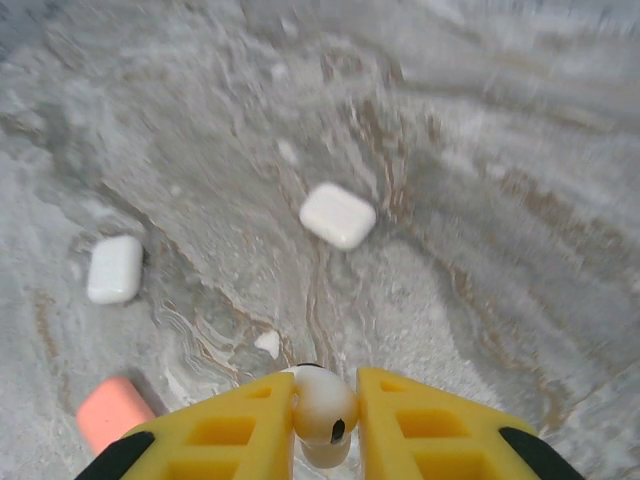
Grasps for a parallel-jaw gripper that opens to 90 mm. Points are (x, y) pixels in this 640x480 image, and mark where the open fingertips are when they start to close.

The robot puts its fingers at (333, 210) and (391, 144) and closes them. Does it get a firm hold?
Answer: No

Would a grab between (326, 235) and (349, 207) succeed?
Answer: No

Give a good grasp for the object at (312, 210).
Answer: [[315, 251], [360, 192]]

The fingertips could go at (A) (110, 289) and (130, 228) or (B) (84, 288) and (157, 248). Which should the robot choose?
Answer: B

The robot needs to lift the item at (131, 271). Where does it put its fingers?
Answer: [[109, 322], [128, 227]]

